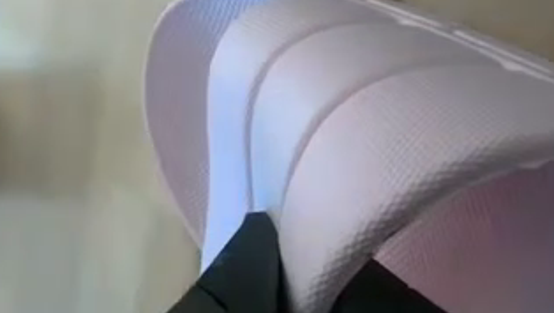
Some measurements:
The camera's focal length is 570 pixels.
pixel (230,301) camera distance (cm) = 7
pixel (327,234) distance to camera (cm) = 8
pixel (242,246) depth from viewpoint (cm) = 9
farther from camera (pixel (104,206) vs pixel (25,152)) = pixel (25,152)
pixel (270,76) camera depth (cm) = 12
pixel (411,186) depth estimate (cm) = 8
